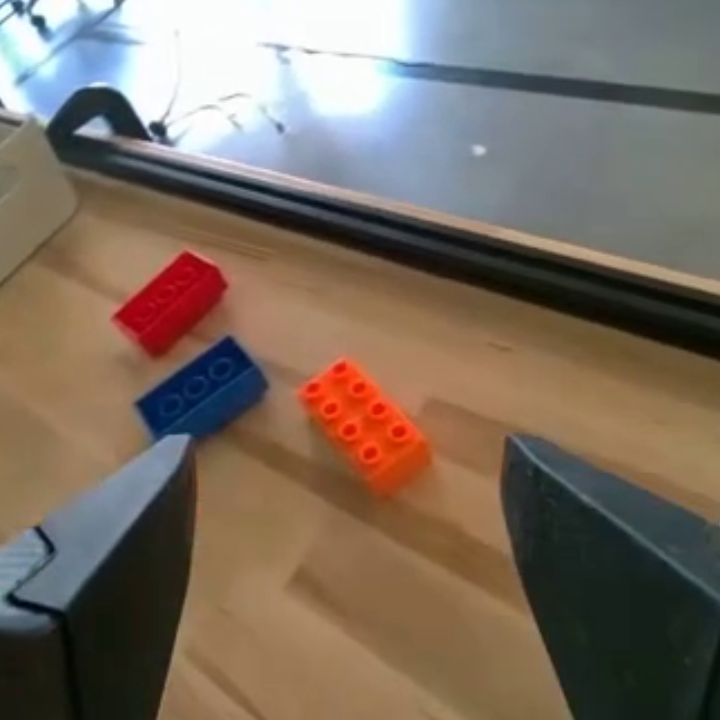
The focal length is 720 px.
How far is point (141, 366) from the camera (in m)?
0.433
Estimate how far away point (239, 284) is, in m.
0.452
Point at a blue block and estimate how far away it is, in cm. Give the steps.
Location: (212, 391)
Edge pixels: (152, 435), (250, 361)
Size in the image = √((250 − 152)² + (435 − 361)²) = 123 px
Real size ≈ 6.3 cm
Depth = focal length × real size ÷ size in the image = 720 × 6.3 ÷ 123 = 36.9 cm
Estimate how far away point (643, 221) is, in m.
1.515
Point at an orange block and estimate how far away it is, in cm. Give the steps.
Location: (371, 431)
Edge pixels: (321, 372), (411, 478)
Size in the image = √((411 − 321)² + (478 − 372)²) = 139 px
Real size ≈ 6.8 cm
Depth = focal length × real size ÷ size in the image = 720 × 6.8 ÷ 139 = 35.2 cm
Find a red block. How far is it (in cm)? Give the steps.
Location: (177, 297)
Edge pixels: (135, 339), (210, 263)
Size in the image = √((210 − 135)² + (339 − 263)²) = 107 px
Real size ≈ 6.5 cm
Depth = focal length × real size ÷ size in the image = 720 × 6.5 ÷ 107 = 43.7 cm
